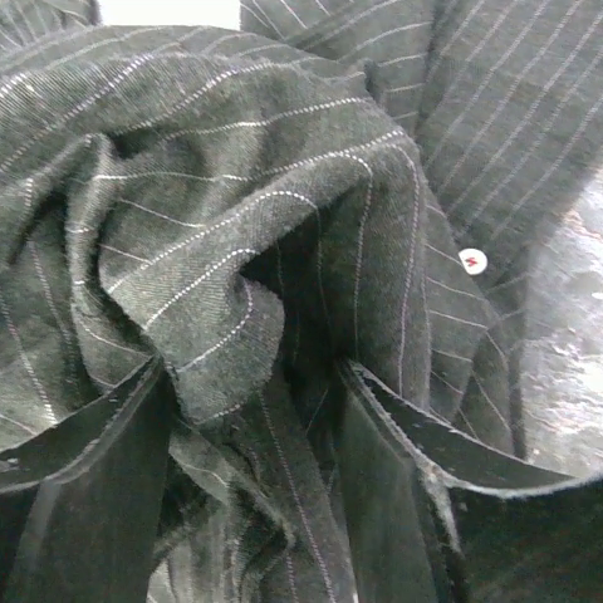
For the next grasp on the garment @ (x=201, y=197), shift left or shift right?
Left.

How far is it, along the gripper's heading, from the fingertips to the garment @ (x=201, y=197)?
21 millimeters.

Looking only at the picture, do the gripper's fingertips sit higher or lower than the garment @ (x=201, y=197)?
Lower.

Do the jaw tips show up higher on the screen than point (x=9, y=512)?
Yes.

